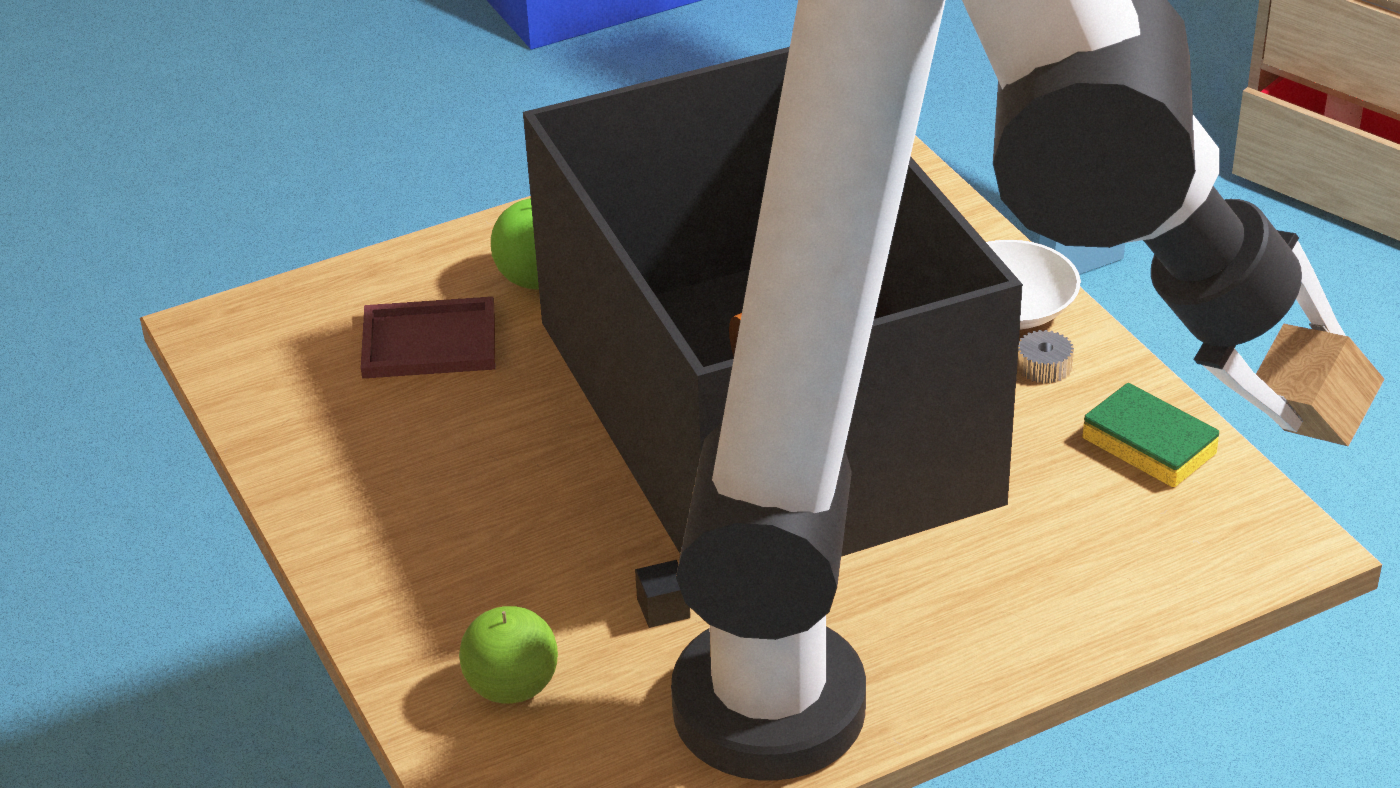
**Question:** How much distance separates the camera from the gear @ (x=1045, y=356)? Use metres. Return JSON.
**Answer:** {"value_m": 2.02}

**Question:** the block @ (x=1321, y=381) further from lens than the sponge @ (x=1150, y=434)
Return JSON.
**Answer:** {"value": false}

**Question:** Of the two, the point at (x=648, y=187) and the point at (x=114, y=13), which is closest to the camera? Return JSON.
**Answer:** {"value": "point at (x=648, y=187)"}

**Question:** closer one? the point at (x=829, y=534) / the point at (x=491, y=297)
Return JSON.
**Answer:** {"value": "point at (x=829, y=534)"}

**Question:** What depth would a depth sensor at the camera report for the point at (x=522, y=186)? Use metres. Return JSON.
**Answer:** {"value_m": 3.64}

